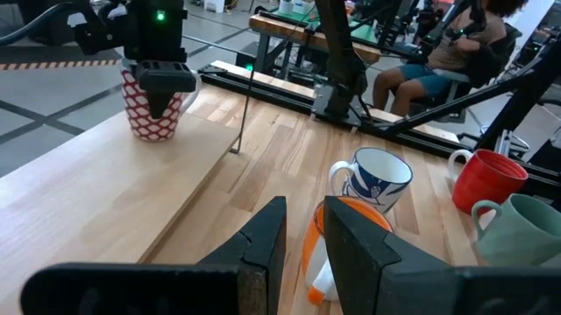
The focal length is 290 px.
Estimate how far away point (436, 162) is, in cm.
67.6
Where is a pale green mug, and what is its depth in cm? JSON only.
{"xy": [519, 241], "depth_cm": 39.7}
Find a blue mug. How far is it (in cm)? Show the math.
Position in the image: (366, 187)
Opposite edges: (335, 163), (404, 189)
Apparent size = √((404 - 335)² + (189 - 163)²) = 74 px
Real size ≈ 9.8 cm
Depth = focal length · real size / apparent size = 290 · 9.8 / 74 = 38.4 cm
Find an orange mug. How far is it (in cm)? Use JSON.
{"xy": [312, 248], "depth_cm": 29.9}
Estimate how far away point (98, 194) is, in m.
0.328
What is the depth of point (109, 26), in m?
0.290
